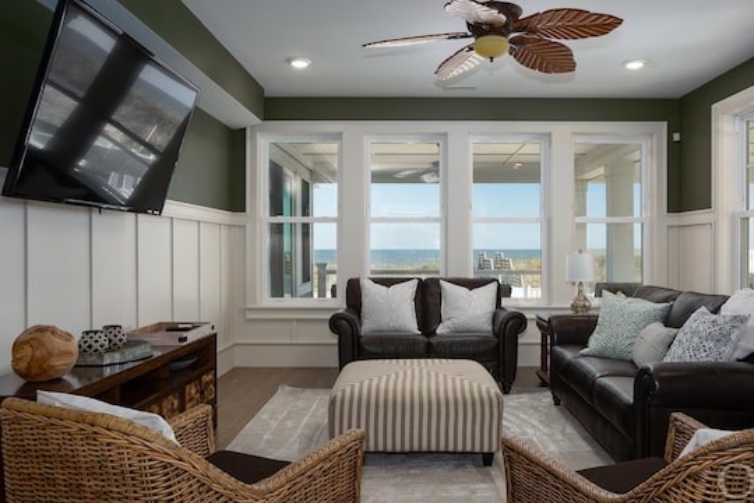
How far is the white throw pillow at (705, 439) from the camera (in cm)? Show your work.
Edge pixels: (677, 457), (734, 431)
Real size ≈ 13.5 cm
Apparent size = √((734 − 677)² + (457 − 431)²) = 63 px
Focal length ≈ 510 px
Distance = focal length × real size ÷ apparent size = 510 × 13.5 ÷ 63 = 109.3 cm
